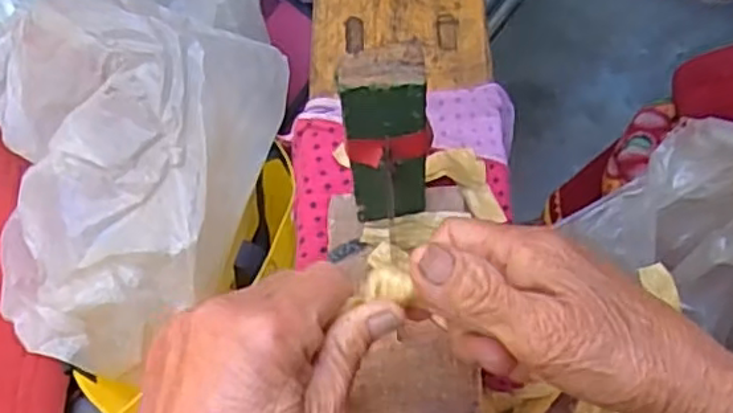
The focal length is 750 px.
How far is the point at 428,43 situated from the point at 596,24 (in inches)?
23.78

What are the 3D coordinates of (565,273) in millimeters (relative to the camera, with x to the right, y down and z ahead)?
(74, 25, 278)

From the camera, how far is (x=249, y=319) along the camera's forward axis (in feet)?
0.85

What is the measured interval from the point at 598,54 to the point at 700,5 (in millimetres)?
183

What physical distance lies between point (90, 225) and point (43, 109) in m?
0.10

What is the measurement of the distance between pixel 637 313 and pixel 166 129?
40.5 cm

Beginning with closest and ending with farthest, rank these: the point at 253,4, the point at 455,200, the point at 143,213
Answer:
the point at 455,200 < the point at 143,213 < the point at 253,4

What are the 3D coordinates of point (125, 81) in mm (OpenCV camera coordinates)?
(-184, -95, 574)

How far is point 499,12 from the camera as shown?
0.73 meters

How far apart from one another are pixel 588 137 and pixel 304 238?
60.2cm

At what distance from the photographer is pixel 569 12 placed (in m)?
1.04

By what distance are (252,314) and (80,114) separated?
0.38 meters

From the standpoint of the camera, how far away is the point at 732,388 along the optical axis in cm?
25.9

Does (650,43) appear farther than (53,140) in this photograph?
Yes

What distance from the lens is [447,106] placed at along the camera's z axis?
478mm

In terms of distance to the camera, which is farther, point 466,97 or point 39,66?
point 39,66

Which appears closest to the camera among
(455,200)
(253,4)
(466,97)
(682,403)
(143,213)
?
(682,403)

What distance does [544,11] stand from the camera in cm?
103.0

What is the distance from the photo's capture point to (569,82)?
97.9 centimetres

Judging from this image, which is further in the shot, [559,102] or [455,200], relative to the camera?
[559,102]

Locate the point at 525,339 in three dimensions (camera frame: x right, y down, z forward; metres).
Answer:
(0.057, 0.047, 0.269)

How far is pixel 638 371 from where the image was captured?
26.1cm

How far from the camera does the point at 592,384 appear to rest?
0.870ft
